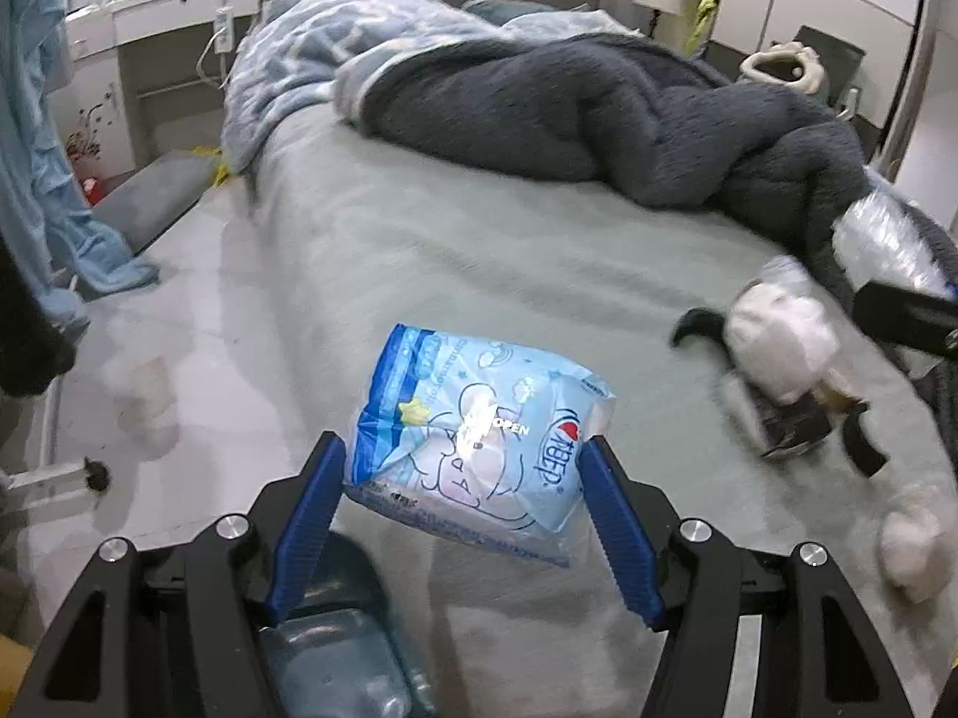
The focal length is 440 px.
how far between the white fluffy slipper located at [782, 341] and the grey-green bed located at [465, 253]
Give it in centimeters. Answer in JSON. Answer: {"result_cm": 20}
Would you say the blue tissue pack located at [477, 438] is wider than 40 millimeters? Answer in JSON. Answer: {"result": true}
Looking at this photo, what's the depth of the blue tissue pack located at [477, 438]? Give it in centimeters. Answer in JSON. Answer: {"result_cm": 12}
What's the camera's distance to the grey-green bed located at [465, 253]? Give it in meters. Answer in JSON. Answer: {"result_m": 0.29}
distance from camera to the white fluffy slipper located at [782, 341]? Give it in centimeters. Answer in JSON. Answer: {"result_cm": 18}
